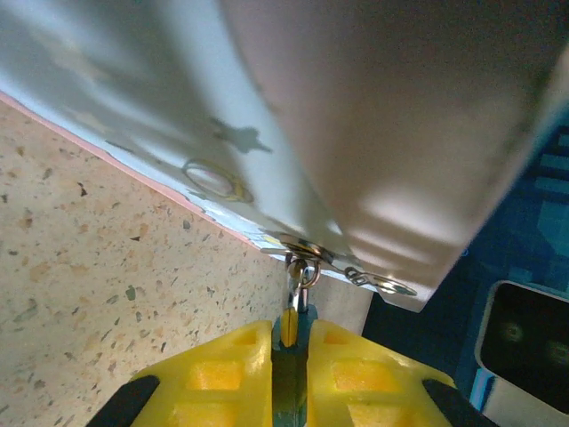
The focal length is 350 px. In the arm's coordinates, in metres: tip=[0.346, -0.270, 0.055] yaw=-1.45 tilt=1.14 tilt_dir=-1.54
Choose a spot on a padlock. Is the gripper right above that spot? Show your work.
Padlock: at (290, 382)
Going straight down, the gripper lands at: (165, 290)
Gap right in the picture ≈ -0.010 m, ignoring height (the point only appears right of the landing spot because of the viewpoint)
Gap up in the picture ≈ -0.001 m
Picture right, in the arm's axes = (cos(yaw), sin(yaw)) = (cos(-1.45), sin(-1.45)) = (0.121, -0.993)
Picture up, in the arm's axes = (-sin(yaw), cos(yaw)) = (0.993, 0.121)
Move = gap right × picture right + gap up × picture up = -0.010 × (0.121, -0.993) + (-0.001) × (0.993, 0.121) = (-0.002, 0.010) m
Target = tip + move = (0.346, -0.270) + (-0.002, 0.010) = (0.344, -0.260) m
Distance to move = √((-0.002)² + 0.010²) = 0.010 m
Lined up (within 0.02 m)? 0.010 < 0.02, so yes
